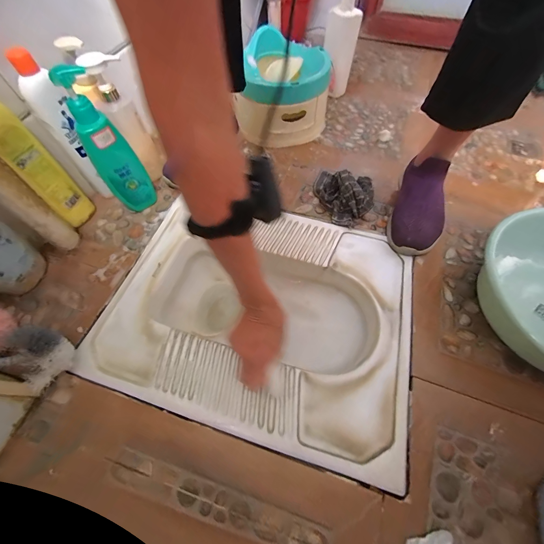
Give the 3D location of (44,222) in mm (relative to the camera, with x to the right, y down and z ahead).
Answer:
(-404, -89, 449)

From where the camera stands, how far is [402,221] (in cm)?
49.2

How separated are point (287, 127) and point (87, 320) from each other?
695 millimetres

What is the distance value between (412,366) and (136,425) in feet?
1.397

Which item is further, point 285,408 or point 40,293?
point 40,293

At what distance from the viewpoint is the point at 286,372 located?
1.295 ft

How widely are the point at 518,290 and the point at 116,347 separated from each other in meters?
0.711

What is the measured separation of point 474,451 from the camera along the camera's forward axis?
0.340 metres

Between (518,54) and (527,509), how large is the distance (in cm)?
56.7

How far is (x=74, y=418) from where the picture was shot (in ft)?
1.196

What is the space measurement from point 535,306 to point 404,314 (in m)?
0.228

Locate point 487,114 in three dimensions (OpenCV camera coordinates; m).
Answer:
(0.322, -0.235, 0.378)

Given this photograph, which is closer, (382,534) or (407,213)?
(382,534)

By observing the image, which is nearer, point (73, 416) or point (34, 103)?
point (73, 416)

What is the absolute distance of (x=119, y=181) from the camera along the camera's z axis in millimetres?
481

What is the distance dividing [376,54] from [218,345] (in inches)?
52.46

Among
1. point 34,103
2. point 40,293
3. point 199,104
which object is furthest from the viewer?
point 40,293

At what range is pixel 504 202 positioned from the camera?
70.1cm

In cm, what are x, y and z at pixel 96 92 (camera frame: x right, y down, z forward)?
(-33.2, -34.0, 47.9)

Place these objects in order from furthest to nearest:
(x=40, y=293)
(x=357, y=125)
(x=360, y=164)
(x=357, y=125) → (x=360, y=164) → (x=40, y=293)

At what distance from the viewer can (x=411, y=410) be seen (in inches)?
14.36

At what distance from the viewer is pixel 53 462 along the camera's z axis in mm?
336

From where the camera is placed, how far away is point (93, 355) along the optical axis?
1.340 ft
